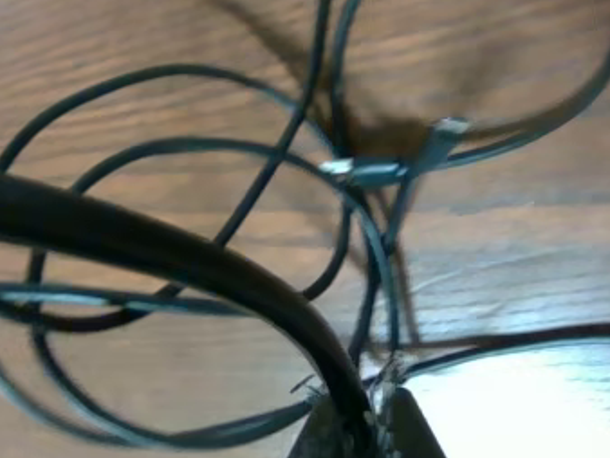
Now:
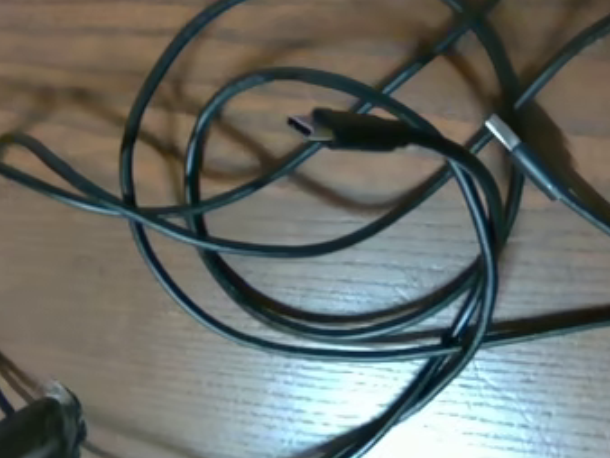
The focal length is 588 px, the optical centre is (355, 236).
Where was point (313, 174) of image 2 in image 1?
hidden
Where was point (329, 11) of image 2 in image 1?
[202, 140]
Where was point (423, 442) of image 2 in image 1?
out of view
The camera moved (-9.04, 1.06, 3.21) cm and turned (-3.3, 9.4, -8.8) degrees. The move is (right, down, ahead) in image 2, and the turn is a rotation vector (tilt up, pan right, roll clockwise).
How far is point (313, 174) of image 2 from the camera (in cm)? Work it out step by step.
Same point in image 1: hidden, so can't triangulate
Depth by eye ≈ 22.0 cm
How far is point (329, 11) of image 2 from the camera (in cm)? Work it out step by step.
Same point in image 1: (202, 140)
Lens distortion: small
Without the rotation = (202, 140) rotated by (3.3, -9.4, 8.8) degrees = (112, 67)
Disparity in x = 112 - 329 = -217 px
Pixels from centre = 112 - 355 = -243 px
Depth = (focal length · move right - pixels from centre · move ahead) / disparity = (588 · (-9.04) - (-243) · 3.21) / (-217) = (-5315.52 - (-780.03)) / (-217) = -4535.49 / (-217) = 20.9 cm
